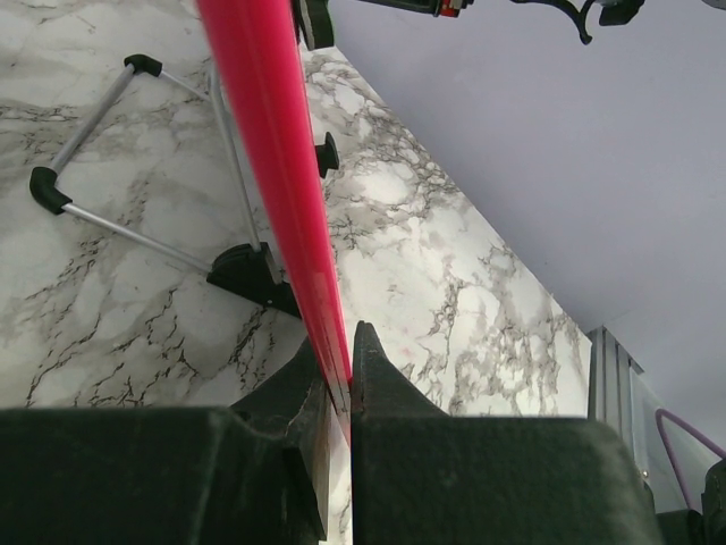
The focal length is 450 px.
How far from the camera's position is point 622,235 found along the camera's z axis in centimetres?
54.3

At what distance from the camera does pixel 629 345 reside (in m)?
0.61

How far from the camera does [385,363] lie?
0.353 ft

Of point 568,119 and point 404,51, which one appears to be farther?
point 404,51

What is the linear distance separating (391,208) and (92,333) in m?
0.29

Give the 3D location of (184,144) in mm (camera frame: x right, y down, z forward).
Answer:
(-126, -92, 307)

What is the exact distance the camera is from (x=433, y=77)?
0.55 m

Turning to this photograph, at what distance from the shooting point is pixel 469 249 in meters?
0.50

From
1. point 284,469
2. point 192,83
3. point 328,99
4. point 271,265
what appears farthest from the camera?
point 328,99

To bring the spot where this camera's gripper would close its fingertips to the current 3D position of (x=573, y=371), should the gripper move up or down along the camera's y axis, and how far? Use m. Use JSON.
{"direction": "down", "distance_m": 0.090}

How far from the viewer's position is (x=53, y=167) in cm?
23.8

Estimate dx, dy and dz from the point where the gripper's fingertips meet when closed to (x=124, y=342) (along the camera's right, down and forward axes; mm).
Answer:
(-112, 13, 67)

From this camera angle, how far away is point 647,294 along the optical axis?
56.7 cm

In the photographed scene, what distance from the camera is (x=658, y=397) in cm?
62.7

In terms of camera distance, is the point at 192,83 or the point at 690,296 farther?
the point at 690,296

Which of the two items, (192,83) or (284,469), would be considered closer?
(284,469)

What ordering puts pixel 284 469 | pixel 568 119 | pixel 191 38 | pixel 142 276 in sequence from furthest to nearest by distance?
1. pixel 568 119
2. pixel 191 38
3. pixel 142 276
4. pixel 284 469

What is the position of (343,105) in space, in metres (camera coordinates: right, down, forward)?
(-0.025, -0.189, 0.484)

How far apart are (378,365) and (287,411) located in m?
0.03

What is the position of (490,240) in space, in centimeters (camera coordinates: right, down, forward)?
(15.4, -4.7, 55.0)

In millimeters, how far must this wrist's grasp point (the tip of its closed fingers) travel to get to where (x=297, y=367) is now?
47

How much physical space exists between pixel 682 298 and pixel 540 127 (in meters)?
0.28

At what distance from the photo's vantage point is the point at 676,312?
563 millimetres

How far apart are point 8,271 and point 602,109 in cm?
54.5

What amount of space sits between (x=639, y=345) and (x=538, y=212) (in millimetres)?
238

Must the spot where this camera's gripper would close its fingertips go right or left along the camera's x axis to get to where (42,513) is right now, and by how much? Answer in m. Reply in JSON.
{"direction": "left", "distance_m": 0.016}

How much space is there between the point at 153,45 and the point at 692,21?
1.610 ft
